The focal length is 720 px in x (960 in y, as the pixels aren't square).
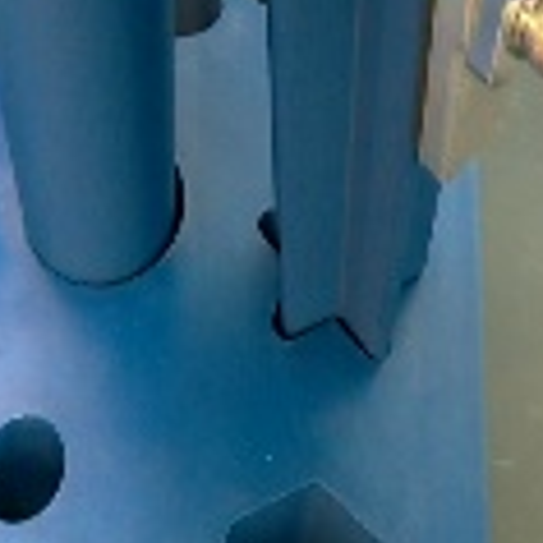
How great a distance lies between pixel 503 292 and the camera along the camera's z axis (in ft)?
0.883

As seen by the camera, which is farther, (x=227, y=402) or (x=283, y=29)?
(x=227, y=402)

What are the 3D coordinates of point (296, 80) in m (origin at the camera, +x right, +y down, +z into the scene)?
(0.005, -0.027, 0.134)

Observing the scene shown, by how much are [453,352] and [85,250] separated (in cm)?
9.9

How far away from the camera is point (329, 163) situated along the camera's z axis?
0.151 m

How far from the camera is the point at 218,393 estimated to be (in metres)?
0.185

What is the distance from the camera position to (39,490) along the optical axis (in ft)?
0.633

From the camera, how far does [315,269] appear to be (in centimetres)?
17.4

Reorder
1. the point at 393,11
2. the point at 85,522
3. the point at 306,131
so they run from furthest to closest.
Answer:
the point at 85,522 > the point at 306,131 > the point at 393,11

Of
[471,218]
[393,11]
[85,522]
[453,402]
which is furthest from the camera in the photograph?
[471,218]

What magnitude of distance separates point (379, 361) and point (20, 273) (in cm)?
9.6

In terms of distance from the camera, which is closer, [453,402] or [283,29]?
[283,29]

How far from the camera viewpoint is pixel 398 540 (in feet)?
0.570

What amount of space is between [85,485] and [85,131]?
61 mm

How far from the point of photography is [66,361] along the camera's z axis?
0.606 feet

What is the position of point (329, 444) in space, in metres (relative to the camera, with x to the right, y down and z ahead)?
(0.015, 0.032, 0.182)

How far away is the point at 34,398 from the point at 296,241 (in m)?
0.070

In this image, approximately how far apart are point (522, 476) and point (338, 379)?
0.087 metres

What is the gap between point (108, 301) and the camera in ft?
0.633

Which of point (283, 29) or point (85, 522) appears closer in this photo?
point (283, 29)

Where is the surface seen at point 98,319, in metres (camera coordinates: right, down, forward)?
(-0.044, 0.009, 0.190)

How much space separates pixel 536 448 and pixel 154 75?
0.163 m

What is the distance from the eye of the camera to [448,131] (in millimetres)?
128
